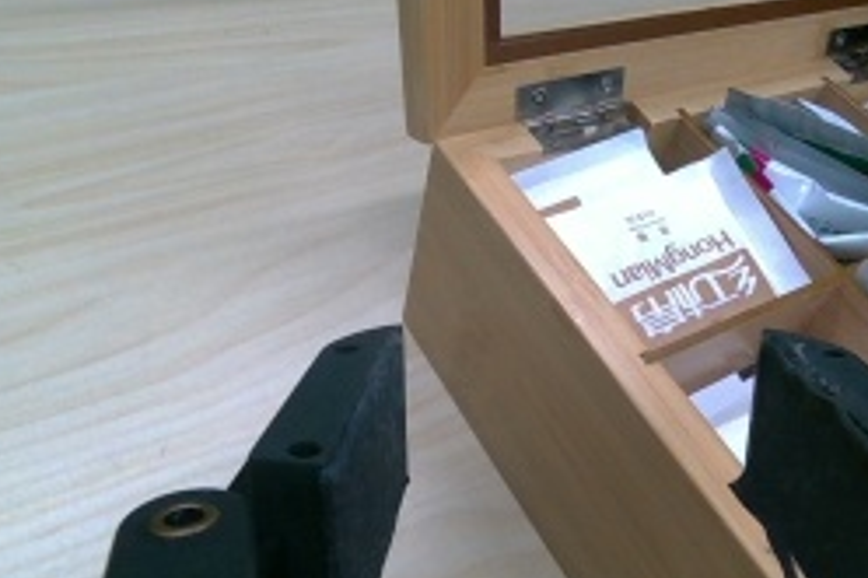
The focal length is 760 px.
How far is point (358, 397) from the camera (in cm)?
8.4
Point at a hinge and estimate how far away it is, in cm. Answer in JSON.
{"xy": [572, 110], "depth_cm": 21.6}
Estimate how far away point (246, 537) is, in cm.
6.5
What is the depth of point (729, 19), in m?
0.240
